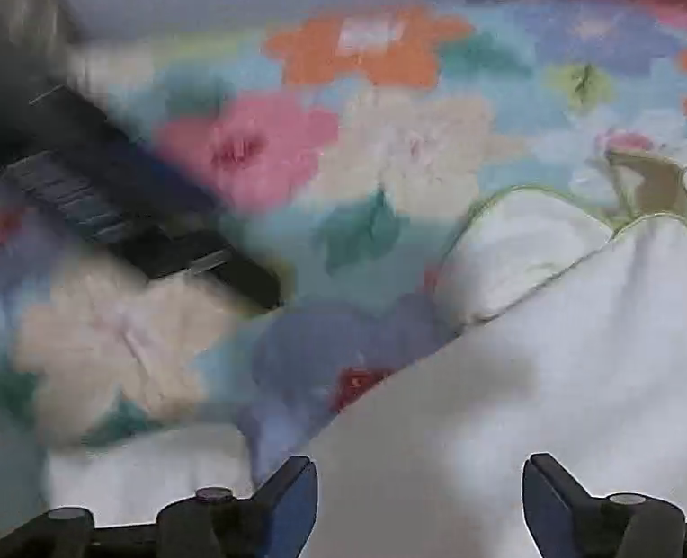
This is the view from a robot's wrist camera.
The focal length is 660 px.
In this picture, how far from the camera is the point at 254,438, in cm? 35.4 cm
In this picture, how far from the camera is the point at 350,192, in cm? 47.9 cm
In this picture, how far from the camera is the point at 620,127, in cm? 49.0 cm
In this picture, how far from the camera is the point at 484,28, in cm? 60.9 cm
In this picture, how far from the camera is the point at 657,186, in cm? 40.5 cm
